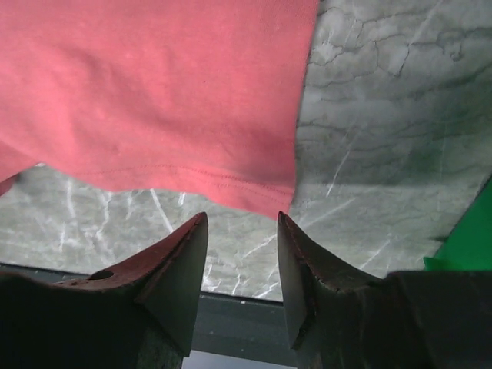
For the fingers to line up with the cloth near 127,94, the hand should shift six centimetres left.
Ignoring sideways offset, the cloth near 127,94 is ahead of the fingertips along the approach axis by five centimetres.
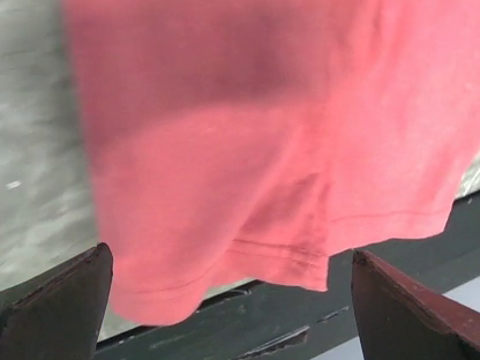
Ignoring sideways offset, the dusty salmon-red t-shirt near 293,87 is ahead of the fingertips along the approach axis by nine centimetres.
